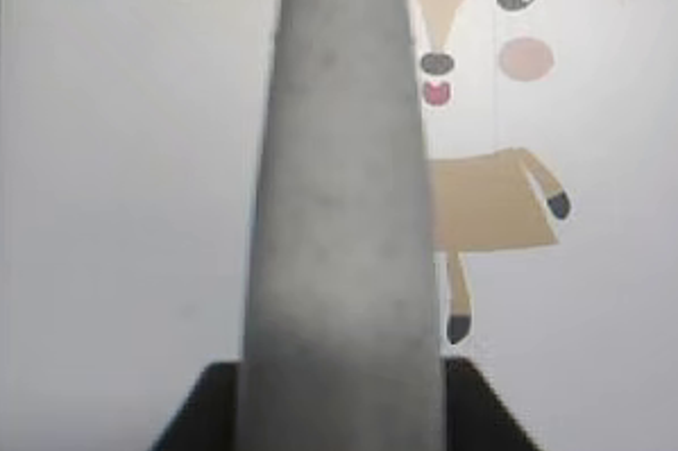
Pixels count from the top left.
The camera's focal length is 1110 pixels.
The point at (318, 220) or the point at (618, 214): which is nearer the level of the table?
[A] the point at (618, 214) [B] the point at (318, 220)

[A] the point at (618, 214)

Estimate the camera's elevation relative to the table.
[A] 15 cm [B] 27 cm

[B] 27 cm

